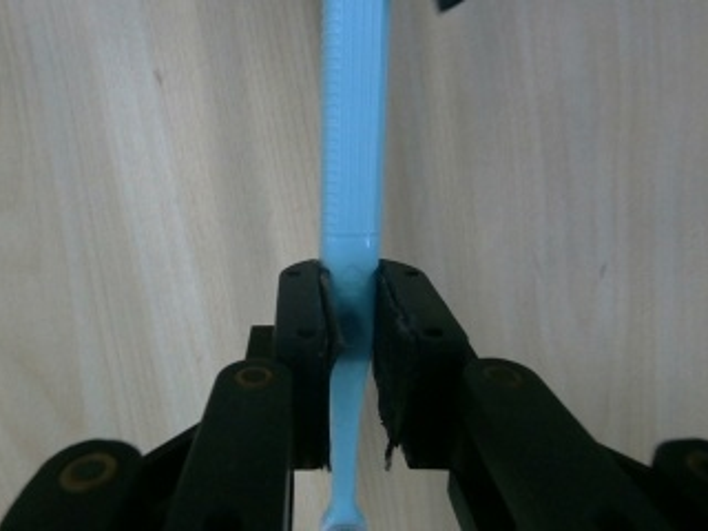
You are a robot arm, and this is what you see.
Q: Is pixel (443,193) more than 9.3 cm from where the picture was taken?
A. No
B. Yes
A: B
Q: Give me the depth of pixel (667,302).
A. 36 cm
B. 17 cm
A: B
Q: In this picture, how far from the camera is pixel (656,310)?
A. 36 cm
B. 17 cm
A: B
Q: Pixel (370,304) is how far from the camera?
A. 20 cm
B. 31 cm
C. 9 cm
D. 14 cm
A: C
Q: Pixel (649,439) closer than 8 cm to the lens?
A. No
B. Yes
A: A
Q: Between pixel (392,397) and pixel (23,175), which is further from where the shot was taken?
A. pixel (392,397)
B. pixel (23,175)
A: B
